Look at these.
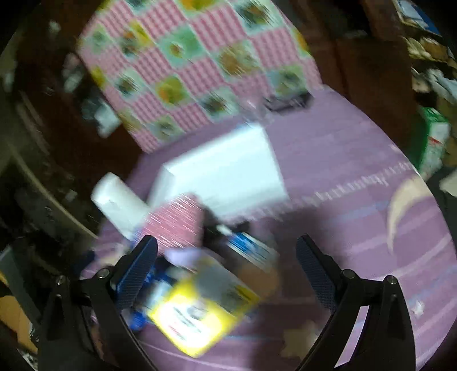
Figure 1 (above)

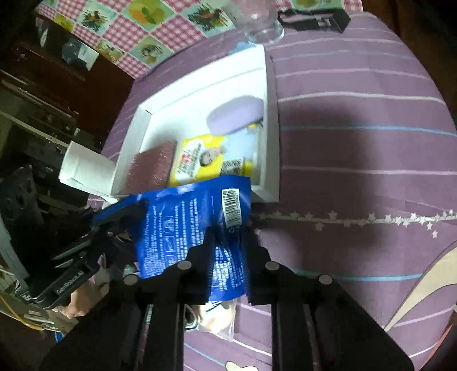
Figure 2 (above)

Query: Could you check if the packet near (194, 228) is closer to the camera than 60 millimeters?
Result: No.
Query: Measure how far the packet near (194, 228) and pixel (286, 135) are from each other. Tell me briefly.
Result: Close to 121 millimeters.
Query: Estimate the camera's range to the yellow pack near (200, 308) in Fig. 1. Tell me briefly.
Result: Roughly 134 millimeters.
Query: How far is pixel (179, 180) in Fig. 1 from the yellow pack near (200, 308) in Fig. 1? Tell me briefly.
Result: About 347 millimeters apart.
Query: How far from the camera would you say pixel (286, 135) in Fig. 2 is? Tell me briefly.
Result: Around 160 millimeters.
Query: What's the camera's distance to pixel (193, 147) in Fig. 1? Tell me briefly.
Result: 547 millimeters.
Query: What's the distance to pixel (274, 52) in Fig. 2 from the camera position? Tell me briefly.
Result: It's about 205 millimeters away.
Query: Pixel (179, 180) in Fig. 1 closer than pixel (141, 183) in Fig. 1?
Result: Yes.
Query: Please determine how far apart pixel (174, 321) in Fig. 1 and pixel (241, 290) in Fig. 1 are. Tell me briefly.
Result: They're about 75 millimeters apart.
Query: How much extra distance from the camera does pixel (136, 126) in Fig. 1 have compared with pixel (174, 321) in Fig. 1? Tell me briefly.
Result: Estimated 508 millimeters.
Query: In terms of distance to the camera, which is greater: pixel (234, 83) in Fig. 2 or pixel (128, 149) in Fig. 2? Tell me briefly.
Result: pixel (128, 149) in Fig. 2
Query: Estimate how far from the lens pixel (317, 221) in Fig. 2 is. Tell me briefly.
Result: Somewhere near 124 millimeters.
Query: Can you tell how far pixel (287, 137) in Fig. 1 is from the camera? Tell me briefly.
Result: I'd estimate 346 millimeters.
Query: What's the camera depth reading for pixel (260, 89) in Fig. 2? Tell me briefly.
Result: Its depth is about 193 millimeters.
